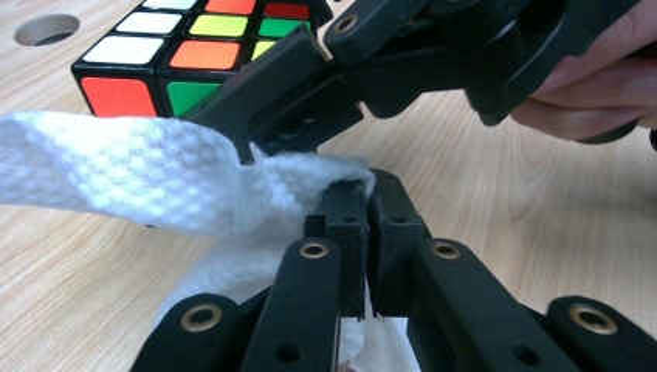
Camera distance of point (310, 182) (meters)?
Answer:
0.096 meters
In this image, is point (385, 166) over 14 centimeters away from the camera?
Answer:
yes
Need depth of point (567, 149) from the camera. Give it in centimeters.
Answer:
21.7 centimeters
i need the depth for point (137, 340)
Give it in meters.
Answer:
0.147 meters
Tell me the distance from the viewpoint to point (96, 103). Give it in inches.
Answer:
2.7 inches
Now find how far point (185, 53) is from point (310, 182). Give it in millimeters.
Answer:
45 millimeters
